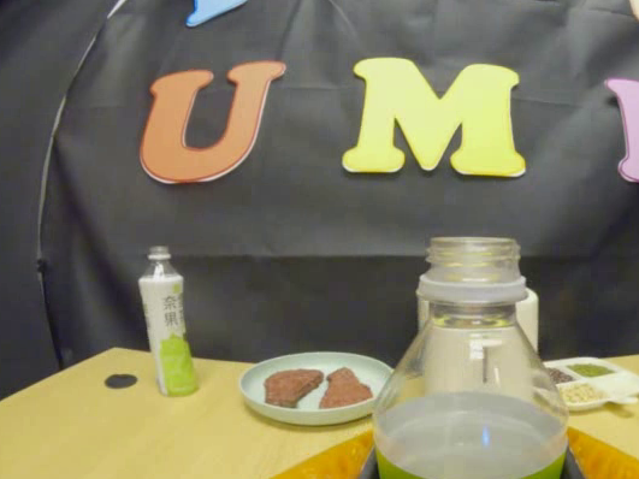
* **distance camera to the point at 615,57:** 0.63 m
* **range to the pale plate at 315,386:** 0.49 m
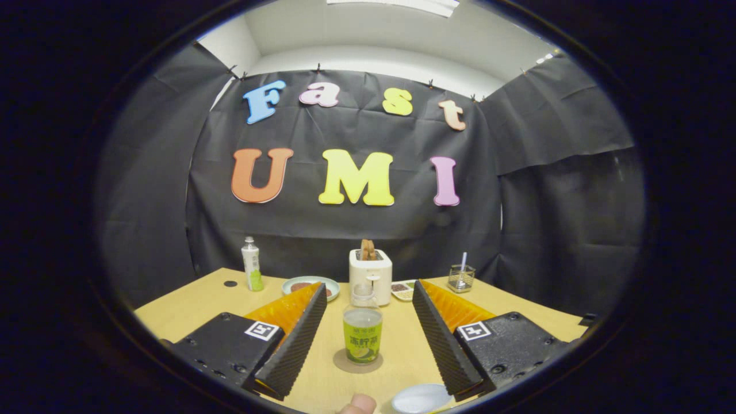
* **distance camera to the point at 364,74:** 0.90 m
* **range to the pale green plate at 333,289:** 0.59 m
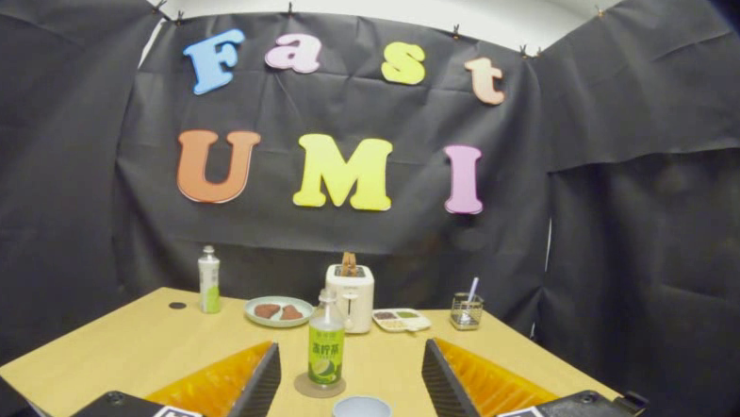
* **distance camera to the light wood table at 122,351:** 0.38 m
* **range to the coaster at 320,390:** 0.44 m
